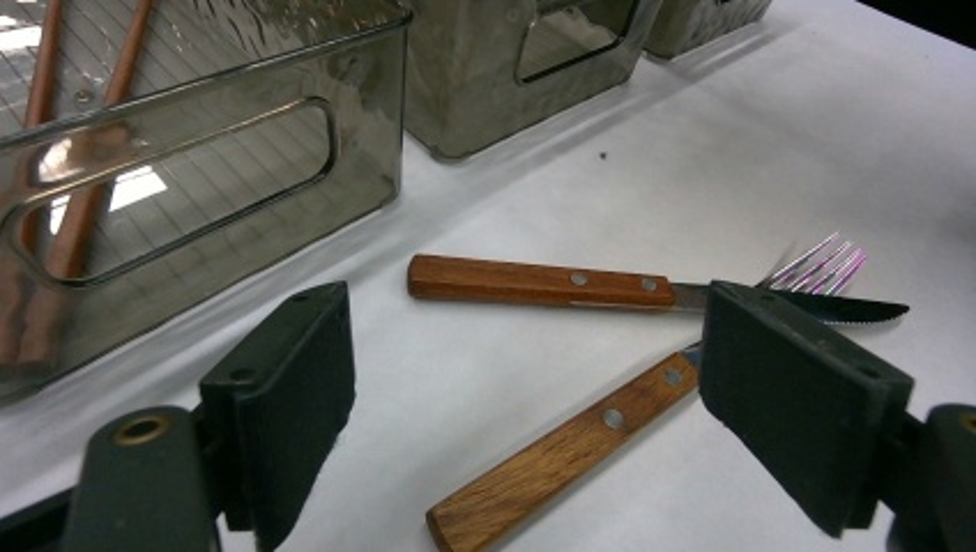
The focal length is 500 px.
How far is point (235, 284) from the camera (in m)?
0.170
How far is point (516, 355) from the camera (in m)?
0.174
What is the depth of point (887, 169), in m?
0.286
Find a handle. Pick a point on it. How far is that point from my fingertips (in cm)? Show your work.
Where the fingertips would meet: pixel (530, 309), depth: about 11.4 cm
Handle: pixel (500, 500), depth: about 13.5 cm
Forward = object depth - fingertip depth = 13.5 - 11.4 = 2.1 cm
Right of the fingertips: about -0.6 cm
Down from the fingertips: about 5.3 cm
Total distance = sqrt(forward^2 + right^2 + down^2) = sqrt(2.1^2 + (-0.6)^2 + 5.3^2) = 5.7 cm
